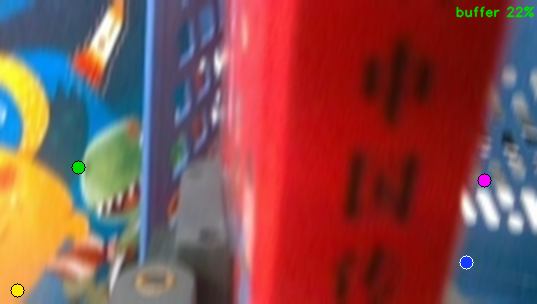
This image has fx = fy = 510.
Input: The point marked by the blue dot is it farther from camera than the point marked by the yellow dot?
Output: Yes
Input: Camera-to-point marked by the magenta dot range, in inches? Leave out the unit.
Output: 10.4
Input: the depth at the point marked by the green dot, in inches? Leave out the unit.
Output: 8.0
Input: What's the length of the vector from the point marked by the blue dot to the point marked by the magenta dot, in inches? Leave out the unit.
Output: 2.2
